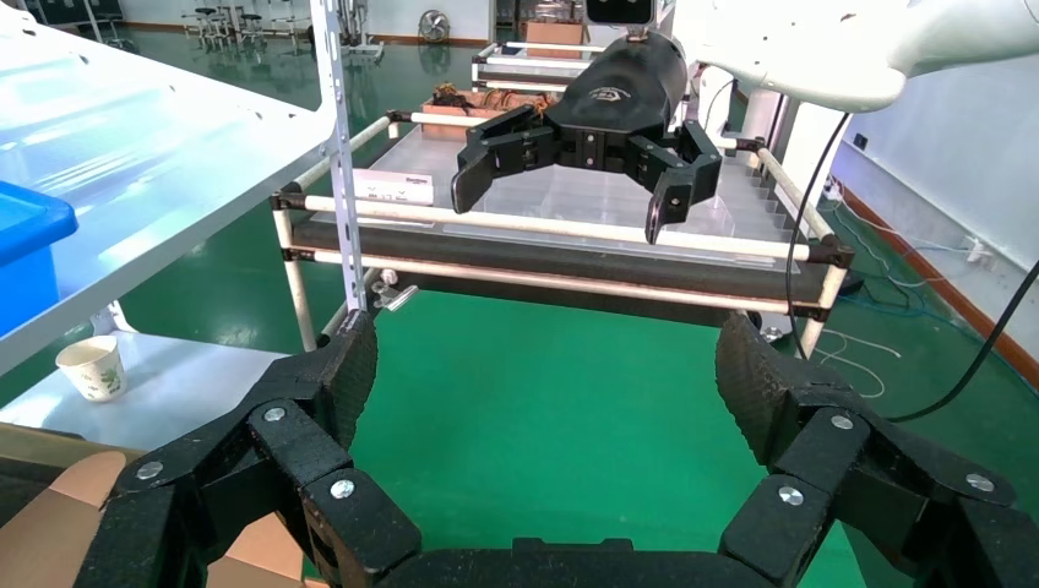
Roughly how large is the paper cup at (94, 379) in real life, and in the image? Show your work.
Real size ≈ 9.7 cm
Opposite edges: (82, 340), (102, 401)
Size in pixels = √((102 − 82)² + (401 − 340)²) = 64 px
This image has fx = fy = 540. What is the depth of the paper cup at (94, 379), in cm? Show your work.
Depth = focal length × real size ÷ size in pixels = 540 × 9.7 ÷ 64 = 81.8 cm
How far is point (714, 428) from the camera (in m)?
0.631
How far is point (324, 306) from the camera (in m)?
2.111
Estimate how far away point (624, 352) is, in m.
0.736
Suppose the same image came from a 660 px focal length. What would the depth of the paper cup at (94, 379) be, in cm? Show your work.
Depth = focal length × real size ÷ size in pixels = 660 × 9.7 ÷ 64 = 100.0 cm
